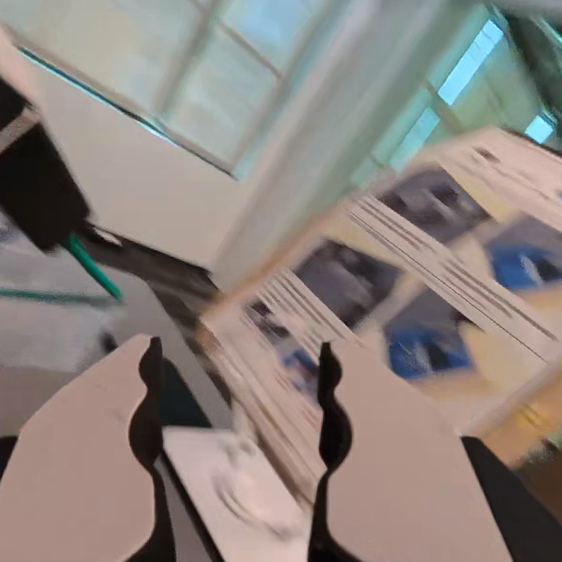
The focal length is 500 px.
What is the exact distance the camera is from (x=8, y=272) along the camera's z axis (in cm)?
66.6

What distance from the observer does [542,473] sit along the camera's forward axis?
236.6 centimetres

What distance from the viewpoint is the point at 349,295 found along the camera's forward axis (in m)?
0.52

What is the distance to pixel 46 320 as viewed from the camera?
51.0 centimetres

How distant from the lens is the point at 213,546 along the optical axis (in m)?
0.46

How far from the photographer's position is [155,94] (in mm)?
3188

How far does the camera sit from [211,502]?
0.51m

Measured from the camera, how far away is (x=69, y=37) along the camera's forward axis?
9.137 feet
